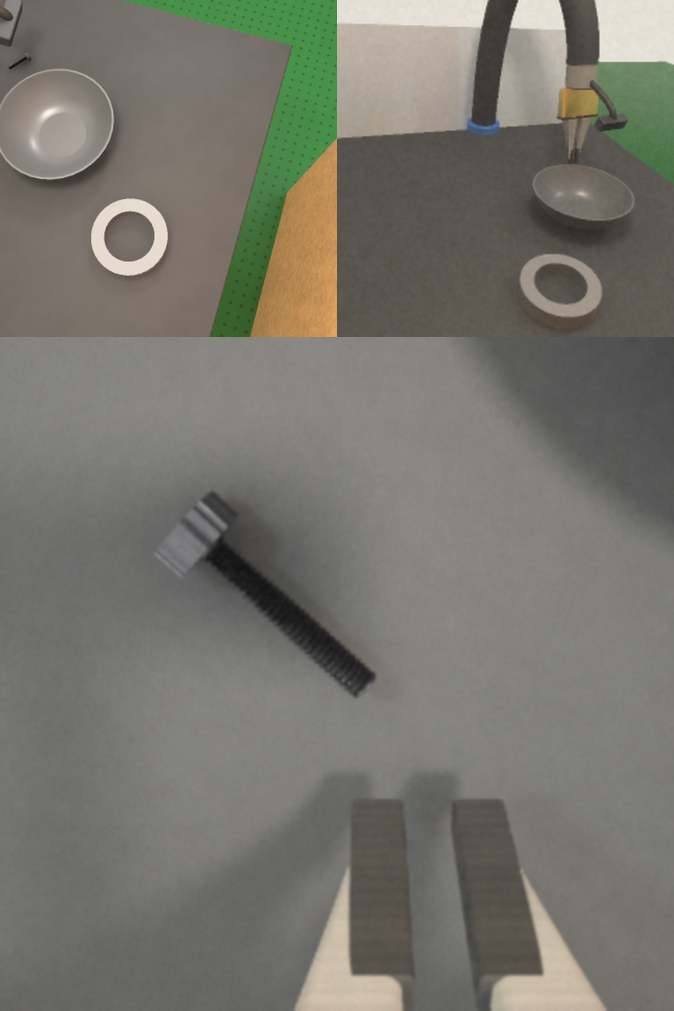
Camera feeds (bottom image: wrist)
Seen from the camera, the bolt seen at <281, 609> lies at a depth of 13 centimetres.
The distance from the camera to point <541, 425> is 13 centimetres.
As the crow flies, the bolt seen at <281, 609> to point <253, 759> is 3 centimetres.
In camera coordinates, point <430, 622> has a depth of 14 centimetres.
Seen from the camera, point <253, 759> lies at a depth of 15 centimetres.
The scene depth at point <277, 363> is 12 centimetres.
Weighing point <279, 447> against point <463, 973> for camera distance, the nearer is point <279, 447>.
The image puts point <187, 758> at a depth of 15 centimetres.
